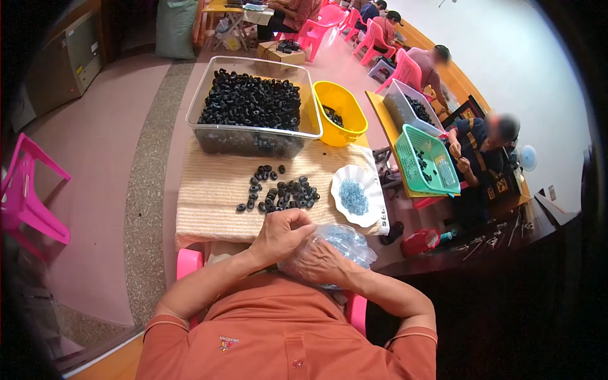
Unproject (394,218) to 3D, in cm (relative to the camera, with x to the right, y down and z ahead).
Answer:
(69.5, 18.2, 130.0)

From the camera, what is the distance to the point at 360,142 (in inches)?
27.62

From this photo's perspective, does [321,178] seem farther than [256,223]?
Yes

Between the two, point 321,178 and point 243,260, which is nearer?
point 243,260

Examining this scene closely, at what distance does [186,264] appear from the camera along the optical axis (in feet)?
1.16

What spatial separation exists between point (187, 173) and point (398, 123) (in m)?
0.91

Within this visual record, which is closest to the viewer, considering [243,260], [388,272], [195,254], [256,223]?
[243,260]

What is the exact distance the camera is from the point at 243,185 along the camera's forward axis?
0.46 m

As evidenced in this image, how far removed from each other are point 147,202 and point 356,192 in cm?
97.8

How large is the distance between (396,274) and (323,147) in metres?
1.09

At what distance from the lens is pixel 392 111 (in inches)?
33.58

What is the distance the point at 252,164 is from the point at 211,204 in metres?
0.15

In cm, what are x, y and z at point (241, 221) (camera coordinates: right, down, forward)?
(-13.3, 6.6, 43.3)

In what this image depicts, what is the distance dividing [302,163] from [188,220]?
0.34 meters

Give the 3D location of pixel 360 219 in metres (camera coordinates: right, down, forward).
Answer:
(0.172, 0.074, 0.527)

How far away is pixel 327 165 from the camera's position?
22.90 inches

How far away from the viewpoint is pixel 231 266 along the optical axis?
30.1cm

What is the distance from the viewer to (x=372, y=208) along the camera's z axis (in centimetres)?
56.0

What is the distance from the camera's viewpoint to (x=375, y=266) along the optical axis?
116.5 cm

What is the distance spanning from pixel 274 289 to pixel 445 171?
1004 mm

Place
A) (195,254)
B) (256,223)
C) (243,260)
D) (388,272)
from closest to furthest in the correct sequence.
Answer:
(243,260)
(195,254)
(256,223)
(388,272)

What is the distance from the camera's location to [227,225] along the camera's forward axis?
16.44 inches
